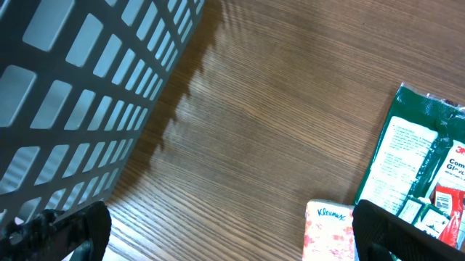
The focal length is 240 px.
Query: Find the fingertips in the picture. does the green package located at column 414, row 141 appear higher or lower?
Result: higher
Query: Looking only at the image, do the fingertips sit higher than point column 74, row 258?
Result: yes
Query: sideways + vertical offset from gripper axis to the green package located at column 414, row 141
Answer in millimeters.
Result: 216 mm right, then 62 mm down
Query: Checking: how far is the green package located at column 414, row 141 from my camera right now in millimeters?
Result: 279 mm
